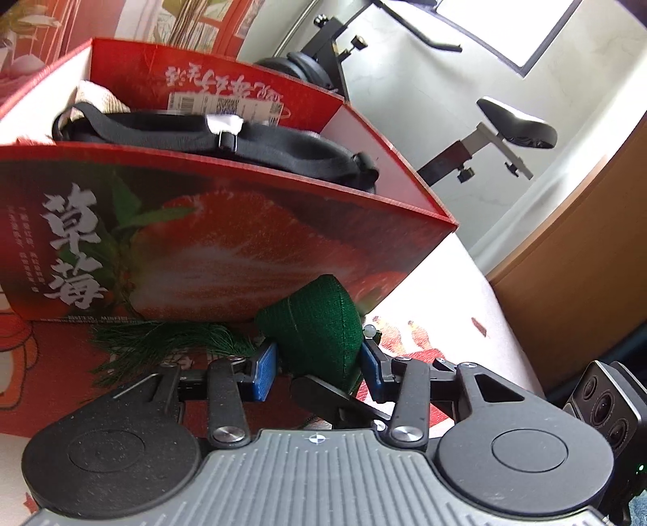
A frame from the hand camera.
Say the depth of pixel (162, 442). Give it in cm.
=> Pixel (162, 442) sits about 5.2 cm away.
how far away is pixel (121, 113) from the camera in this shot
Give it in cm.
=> I'd estimate 14.6 cm.
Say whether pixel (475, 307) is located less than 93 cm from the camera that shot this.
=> Yes.
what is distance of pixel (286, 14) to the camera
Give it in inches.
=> 36.9 in from the camera.
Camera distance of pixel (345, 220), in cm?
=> 16.1 cm or so.
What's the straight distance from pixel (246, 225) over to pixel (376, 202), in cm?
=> 7.0 cm
